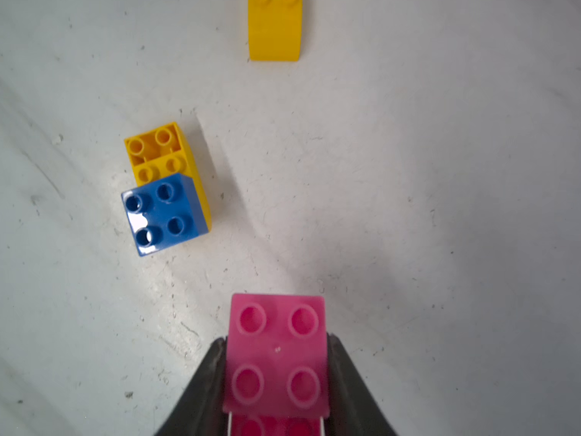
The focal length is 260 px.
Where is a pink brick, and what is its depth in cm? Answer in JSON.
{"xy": [275, 342], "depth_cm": 8.3}
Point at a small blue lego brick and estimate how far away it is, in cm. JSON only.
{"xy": [163, 203], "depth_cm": 12.8}
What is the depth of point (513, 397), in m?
0.17
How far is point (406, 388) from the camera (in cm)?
16.6
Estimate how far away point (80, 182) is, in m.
0.17
